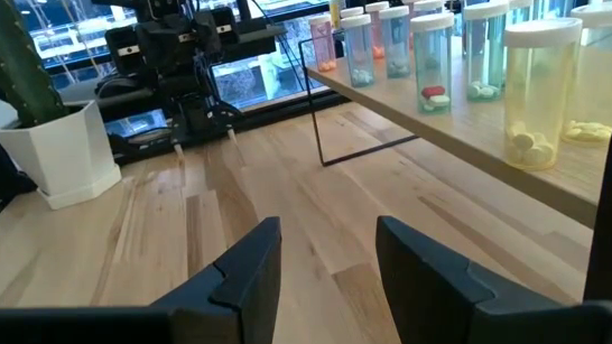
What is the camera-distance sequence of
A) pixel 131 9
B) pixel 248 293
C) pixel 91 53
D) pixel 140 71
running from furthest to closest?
pixel 91 53 → pixel 131 9 → pixel 140 71 → pixel 248 293

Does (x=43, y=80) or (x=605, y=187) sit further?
(x=43, y=80)

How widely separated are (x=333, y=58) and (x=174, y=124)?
441 mm

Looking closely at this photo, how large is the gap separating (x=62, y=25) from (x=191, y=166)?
3.467 meters

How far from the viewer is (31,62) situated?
50.6 cm

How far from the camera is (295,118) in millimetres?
773

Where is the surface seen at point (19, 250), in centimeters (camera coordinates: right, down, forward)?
(-38.8, 10.6, 48.1)

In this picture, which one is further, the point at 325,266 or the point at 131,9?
the point at 131,9

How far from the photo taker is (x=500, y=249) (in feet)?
1.093

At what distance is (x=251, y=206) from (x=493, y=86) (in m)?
0.320

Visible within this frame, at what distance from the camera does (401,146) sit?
0.559 metres

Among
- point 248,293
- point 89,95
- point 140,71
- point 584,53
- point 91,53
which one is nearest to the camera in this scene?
point 248,293

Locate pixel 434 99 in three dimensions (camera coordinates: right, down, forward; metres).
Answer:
(0.088, -0.050, 0.249)

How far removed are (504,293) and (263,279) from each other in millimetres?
45

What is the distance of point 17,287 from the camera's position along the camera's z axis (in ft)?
1.336

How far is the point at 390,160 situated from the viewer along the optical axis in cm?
52.4

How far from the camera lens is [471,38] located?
9.49 inches

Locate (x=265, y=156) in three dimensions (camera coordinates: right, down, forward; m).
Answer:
(-0.070, -0.027, 0.623)

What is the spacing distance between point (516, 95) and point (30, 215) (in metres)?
0.684

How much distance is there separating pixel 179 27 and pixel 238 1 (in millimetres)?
1058

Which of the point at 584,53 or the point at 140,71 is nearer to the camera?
the point at 584,53

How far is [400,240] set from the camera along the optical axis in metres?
0.087

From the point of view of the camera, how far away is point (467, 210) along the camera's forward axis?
39.3cm
